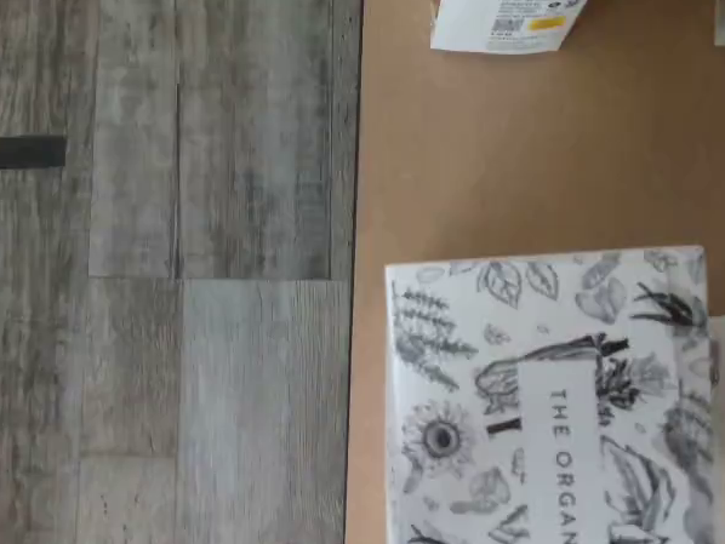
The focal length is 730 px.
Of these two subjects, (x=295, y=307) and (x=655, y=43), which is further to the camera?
(x=295, y=307)

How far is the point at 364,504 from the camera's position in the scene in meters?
0.323

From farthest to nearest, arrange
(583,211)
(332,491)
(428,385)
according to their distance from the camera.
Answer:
(332,491) > (583,211) > (428,385)

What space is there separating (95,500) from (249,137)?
216mm

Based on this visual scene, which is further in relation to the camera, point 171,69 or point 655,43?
point 171,69

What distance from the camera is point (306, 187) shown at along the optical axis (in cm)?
41.1

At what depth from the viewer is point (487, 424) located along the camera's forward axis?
0.142 metres

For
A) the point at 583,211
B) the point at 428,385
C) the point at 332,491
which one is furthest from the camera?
the point at 332,491

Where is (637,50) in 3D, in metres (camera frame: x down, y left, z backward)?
(-0.100, -0.124, -0.335)

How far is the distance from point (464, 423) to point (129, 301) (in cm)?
30.4

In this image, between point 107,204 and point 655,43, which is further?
point 107,204

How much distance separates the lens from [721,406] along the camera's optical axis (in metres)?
0.293

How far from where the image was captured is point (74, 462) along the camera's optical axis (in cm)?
39.9

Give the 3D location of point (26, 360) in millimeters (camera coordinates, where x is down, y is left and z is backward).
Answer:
(49, 186, -406)

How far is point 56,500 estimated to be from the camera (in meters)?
0.398

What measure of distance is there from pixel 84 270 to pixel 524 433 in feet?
1.076

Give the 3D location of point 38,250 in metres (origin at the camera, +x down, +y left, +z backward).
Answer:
(-0.012, 0.181, -0.411)

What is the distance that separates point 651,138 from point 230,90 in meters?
0.226

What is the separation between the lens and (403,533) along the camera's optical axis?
0.145 m

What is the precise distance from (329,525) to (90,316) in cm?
17.4

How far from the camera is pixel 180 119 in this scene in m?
0.416

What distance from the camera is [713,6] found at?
13.18 inches

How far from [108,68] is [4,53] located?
0.062m
